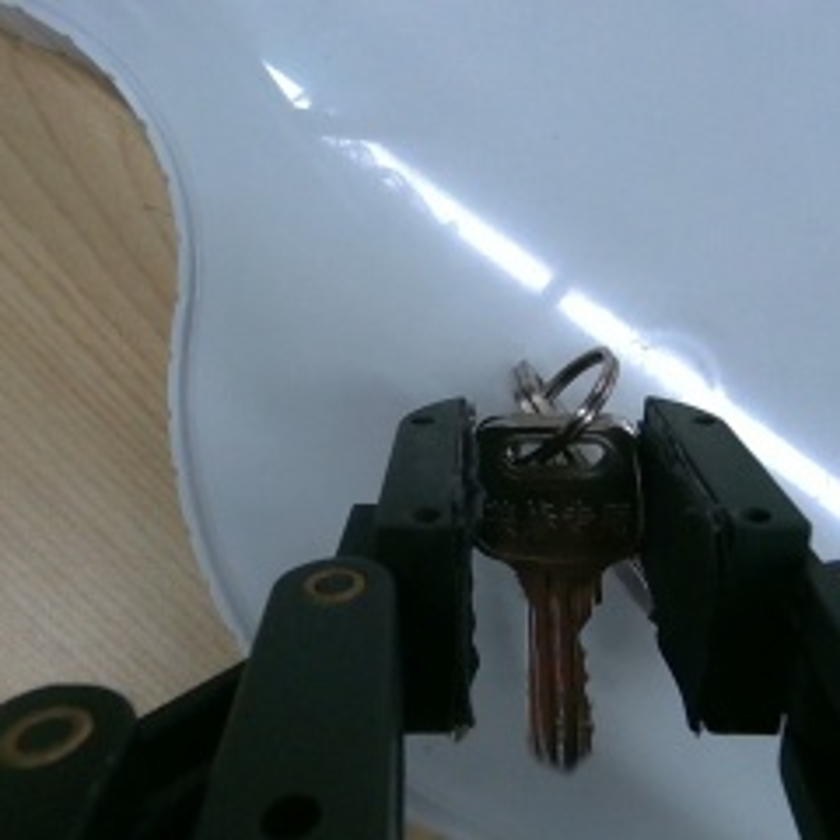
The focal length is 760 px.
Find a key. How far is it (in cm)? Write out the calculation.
Position in the image: (561, 512)
Edge pixels: (558, 414), (558, 764)
Size in the image = 764 - 414 = 350 px
True size ≈ 4.2 cm
Distance from the camera = focal length * true size / size in the image = 760 * 4.2 / 350 = 9.1 cm
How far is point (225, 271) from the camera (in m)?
0.132
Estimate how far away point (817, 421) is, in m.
0.131
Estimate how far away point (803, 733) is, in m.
0.072
